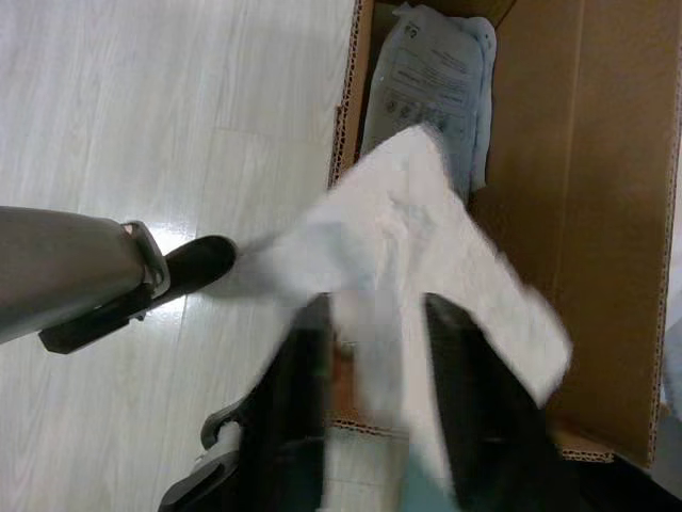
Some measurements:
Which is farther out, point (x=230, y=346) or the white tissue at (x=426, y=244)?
Point (x=230, y=346)
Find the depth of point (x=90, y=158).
62.0 centimetres
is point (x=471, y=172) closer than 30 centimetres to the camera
No
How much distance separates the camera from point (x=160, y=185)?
62.4 centimetres
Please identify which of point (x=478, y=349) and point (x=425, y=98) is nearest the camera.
Point (x=478, y=349)
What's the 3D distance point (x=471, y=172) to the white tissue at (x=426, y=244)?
41.8 centimetres
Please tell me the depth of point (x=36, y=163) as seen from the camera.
61.7 centimetres
